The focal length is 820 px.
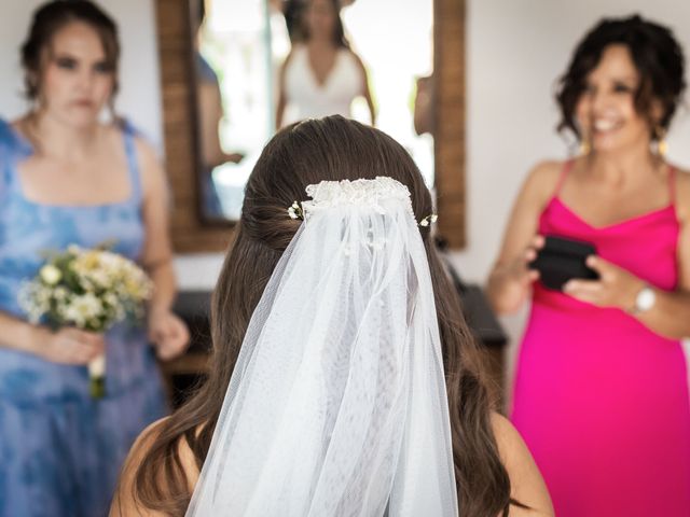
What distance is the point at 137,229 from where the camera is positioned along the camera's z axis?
258 cm

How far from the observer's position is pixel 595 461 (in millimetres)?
2203

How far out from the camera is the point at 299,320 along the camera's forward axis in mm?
1174

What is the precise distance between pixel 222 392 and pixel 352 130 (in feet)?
1.54

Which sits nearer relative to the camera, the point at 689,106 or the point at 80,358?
the point at 80,358

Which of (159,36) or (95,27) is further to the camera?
(159,36)

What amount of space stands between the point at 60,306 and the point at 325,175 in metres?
1.38

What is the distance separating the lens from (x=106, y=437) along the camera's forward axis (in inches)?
98.1

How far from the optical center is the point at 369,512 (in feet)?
3.95

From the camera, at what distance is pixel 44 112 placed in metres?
2.56

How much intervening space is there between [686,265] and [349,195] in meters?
1.34

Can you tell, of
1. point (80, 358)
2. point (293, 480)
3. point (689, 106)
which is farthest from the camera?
point (689, 106)

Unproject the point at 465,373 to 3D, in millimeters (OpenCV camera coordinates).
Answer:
(199, 190, 1368)

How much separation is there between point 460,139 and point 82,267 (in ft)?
5.32

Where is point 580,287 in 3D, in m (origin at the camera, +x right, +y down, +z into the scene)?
(0.60, 0.07, 2.10)

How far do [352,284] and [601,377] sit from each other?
131 cm

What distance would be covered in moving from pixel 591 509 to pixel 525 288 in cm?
61

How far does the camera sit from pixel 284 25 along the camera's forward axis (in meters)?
3.17

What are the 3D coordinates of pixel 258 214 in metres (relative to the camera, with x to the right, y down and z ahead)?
(-0.13, -0.07, 1.23)

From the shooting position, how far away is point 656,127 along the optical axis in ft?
7.60

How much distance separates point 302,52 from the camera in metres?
3.19

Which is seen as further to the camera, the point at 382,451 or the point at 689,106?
the point at 689,106

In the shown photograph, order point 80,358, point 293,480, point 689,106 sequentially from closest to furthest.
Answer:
point 293,480 → point 80,358 → point 689,106
